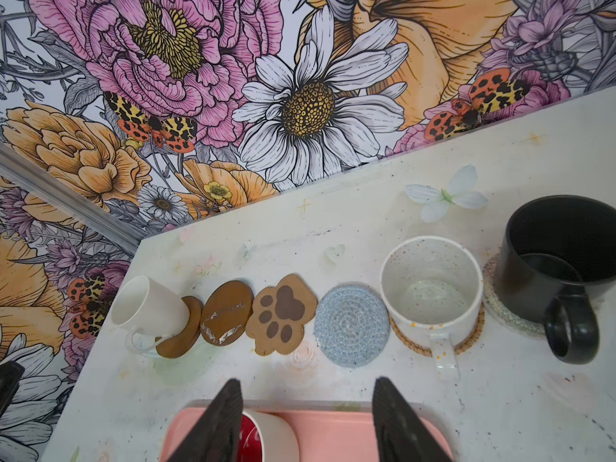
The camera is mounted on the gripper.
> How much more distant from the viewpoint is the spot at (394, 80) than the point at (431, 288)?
~97 millimeters
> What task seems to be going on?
The gripper seems to be moving mugs between the pink tray and the coasters.
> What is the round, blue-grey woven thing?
It looks like a coaster.
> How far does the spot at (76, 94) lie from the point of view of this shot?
~464 millimeters
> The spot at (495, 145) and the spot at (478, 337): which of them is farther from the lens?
the spot at (495, 145)
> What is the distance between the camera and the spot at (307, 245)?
~465 millimeters
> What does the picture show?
A gripper is over a pale table with mugs, a row of coasters and a pink tray, in front of a wall with a colourful floral pattern.
